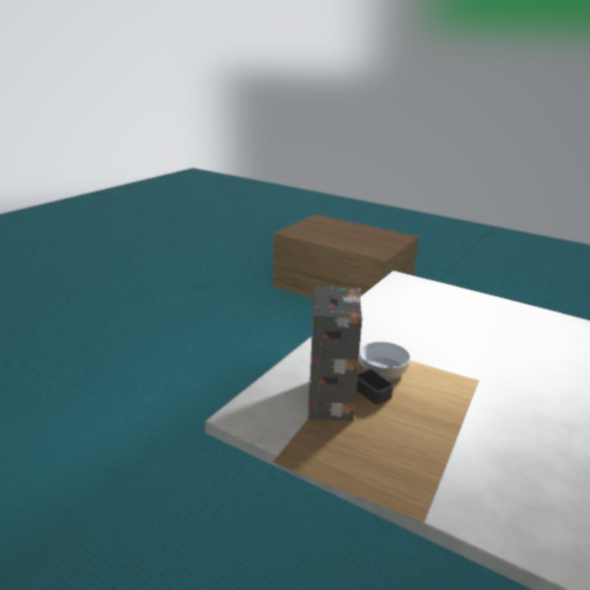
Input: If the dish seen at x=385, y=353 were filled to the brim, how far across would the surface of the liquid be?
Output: approx. 108 millimeters
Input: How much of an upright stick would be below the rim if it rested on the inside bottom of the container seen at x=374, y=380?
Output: approx. 30 millimeters
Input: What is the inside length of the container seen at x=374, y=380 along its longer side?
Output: approx. 69 millimeters
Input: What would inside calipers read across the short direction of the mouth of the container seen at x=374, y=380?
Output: approx. 44 millimeters
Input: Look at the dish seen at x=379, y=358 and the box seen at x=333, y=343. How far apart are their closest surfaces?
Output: approx. 39 millimeters
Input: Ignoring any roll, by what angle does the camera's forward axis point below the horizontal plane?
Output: approx. 26 degrees
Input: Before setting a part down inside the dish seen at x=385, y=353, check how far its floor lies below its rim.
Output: approx. 36 millimeters
